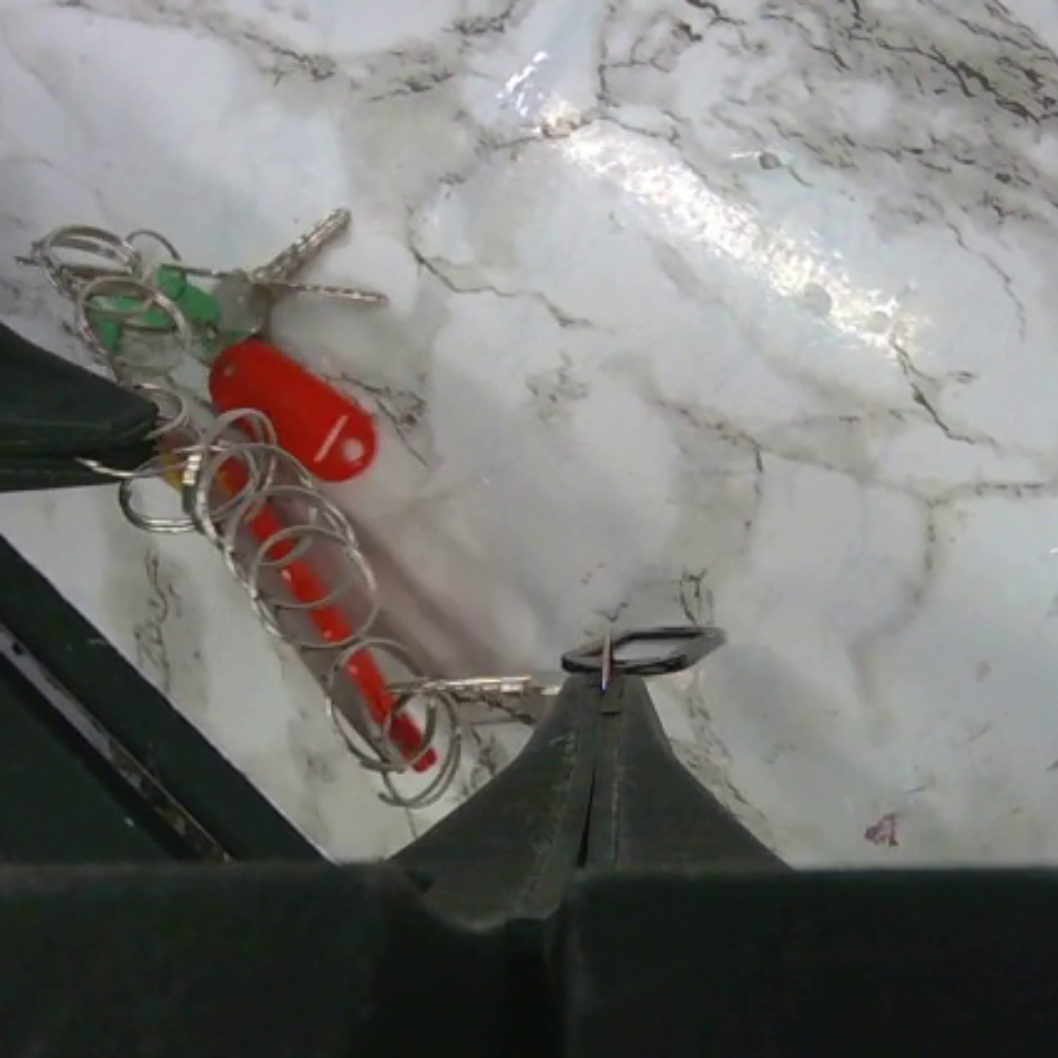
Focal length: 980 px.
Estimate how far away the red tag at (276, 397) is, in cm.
26.2
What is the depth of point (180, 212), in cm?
27.4
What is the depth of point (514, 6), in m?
0.240
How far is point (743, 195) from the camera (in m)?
0.225
